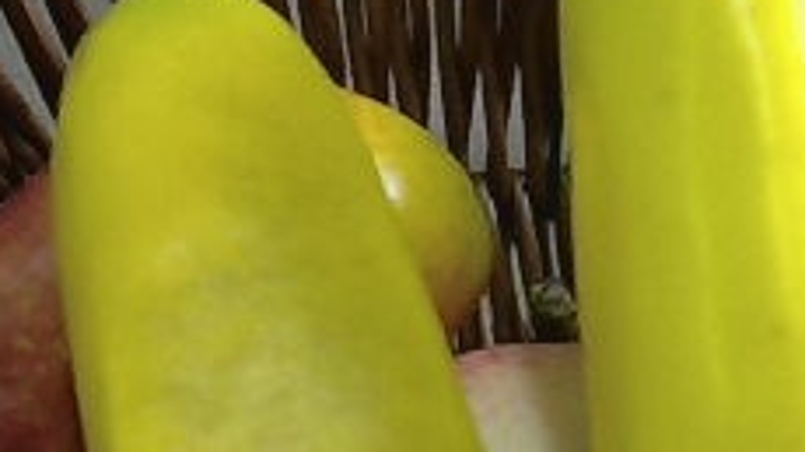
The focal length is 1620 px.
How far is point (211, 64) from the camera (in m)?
0.167
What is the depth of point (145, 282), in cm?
15.6
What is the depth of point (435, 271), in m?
0.202
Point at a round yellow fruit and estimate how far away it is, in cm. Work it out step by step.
Pixel: (428, 183)
Opposite edges: (396, 110), (478, 299)
Apparent span = √((478 - 396)² + (299 - 110)²) = 206 px
Real span ≈ 2.7 cm
Distance = focal length · real span / apparent span = 1620 · 2.7 / 206 = 21.2 cm
